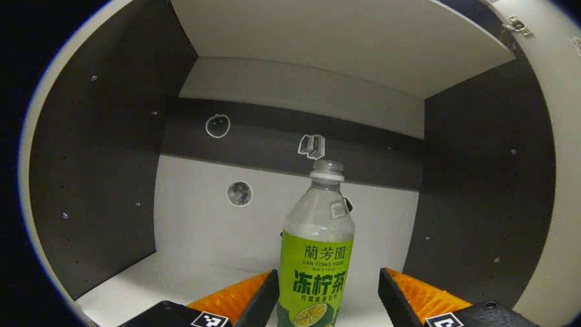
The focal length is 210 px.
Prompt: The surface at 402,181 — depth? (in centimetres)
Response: Looks like 32.2 centimetres.

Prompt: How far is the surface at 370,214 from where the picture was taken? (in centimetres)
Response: Depth: 31.9 centimetres.

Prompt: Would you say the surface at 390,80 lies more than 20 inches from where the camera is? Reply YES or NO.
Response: NO

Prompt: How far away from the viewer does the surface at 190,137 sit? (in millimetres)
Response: Somewhere near 317 millimetres.

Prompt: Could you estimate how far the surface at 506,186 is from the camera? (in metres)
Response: The surface at 506,186 sits about 0.143 metres away.

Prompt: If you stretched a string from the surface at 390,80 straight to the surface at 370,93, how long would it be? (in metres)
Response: Approximately 0.048 metres.

